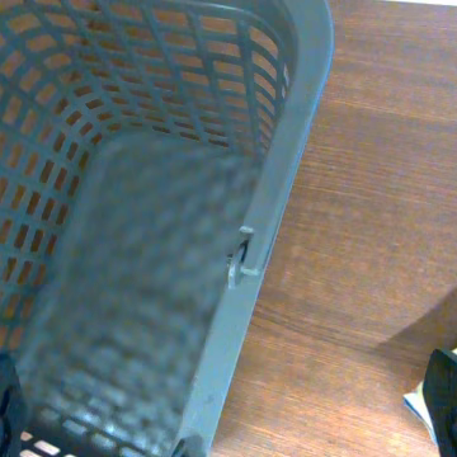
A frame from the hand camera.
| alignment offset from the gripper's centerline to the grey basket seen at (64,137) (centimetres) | left: 17.8 and down: 3.7 |
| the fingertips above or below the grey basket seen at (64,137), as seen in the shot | below |
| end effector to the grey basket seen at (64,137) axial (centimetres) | 38.4 |
